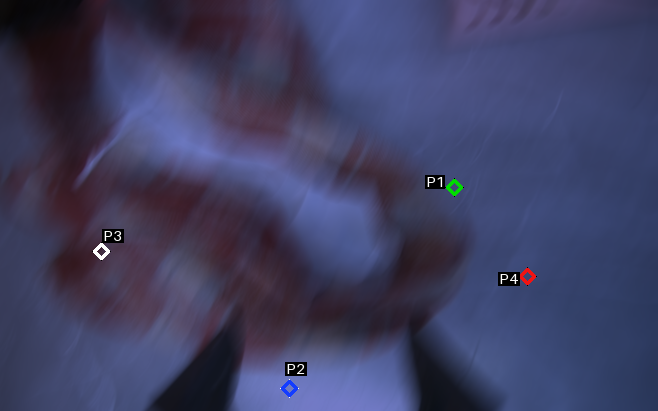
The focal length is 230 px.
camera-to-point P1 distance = 17 cm.
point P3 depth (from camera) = 16 cm.
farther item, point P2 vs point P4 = Point P2.
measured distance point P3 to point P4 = 29 cm.
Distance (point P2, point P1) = 19 cm.
